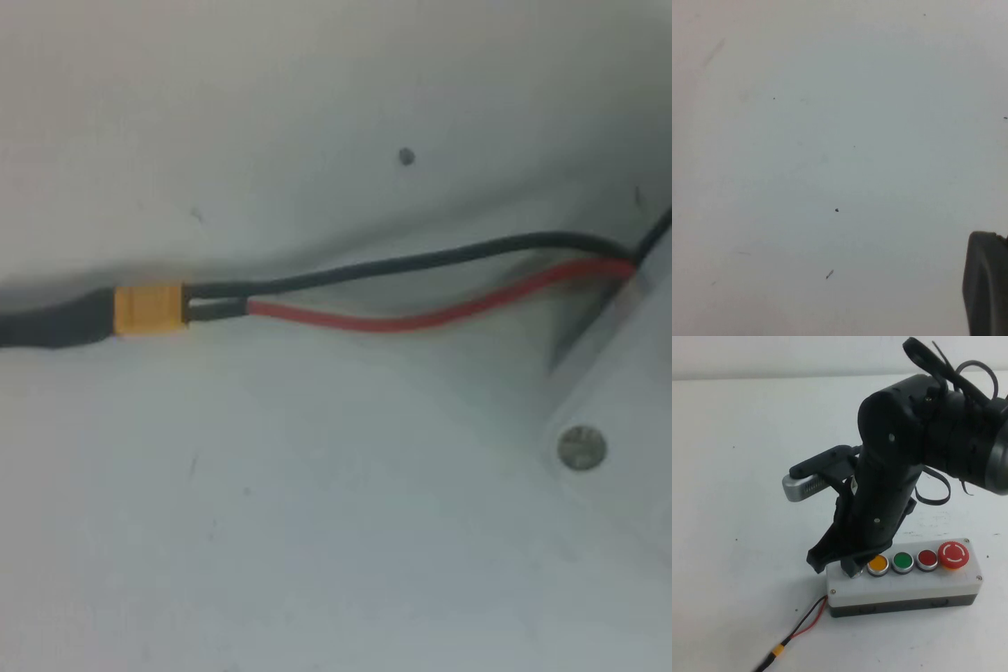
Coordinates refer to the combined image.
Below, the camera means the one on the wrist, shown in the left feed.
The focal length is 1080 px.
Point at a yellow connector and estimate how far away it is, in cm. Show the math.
Location: (151, 311)
Opposite edges: (146, 285), (150, 334)
Apparent size = sqrt((150 - 146)^2 + (334 - 285)^2) = 49 px
Physical size ≈ 1.1 cm
Depth = focal length * physical size / apparent size = 1080 * 1.1 / 49 = 24.2 cm
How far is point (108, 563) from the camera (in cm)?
25.8
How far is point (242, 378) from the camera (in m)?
0.24
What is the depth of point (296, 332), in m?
0.24
